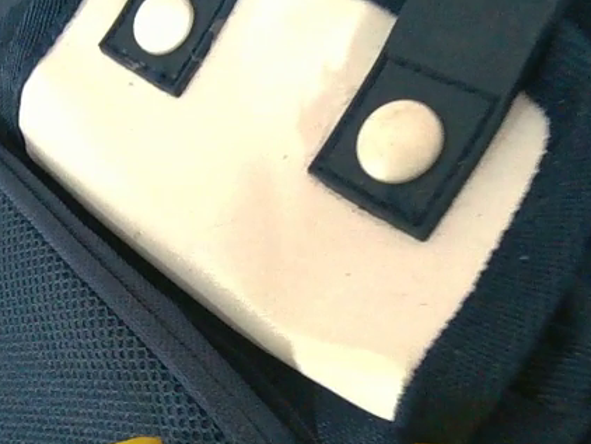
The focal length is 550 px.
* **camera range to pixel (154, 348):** 99 mm
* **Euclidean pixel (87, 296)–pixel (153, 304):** 14 mm
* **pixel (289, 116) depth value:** 101 mm
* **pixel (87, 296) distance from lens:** 109 mm
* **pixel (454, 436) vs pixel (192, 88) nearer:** pixel (454, 436)
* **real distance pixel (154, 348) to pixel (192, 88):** 51 mm
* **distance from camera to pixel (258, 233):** 99 mm
